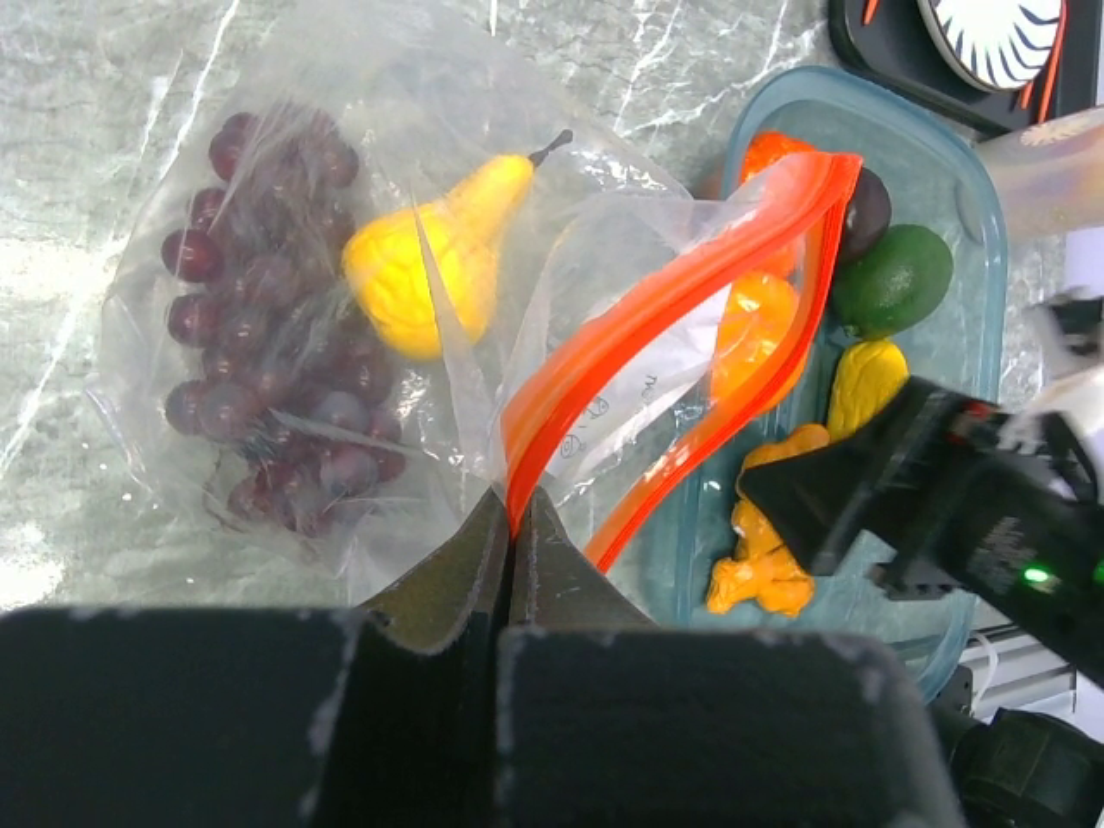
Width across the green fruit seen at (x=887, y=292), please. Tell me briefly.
Maybe 7.8 centimeters.

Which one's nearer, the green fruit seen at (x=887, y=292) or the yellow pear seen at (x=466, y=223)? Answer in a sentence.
The nearer one is the yellow pear.

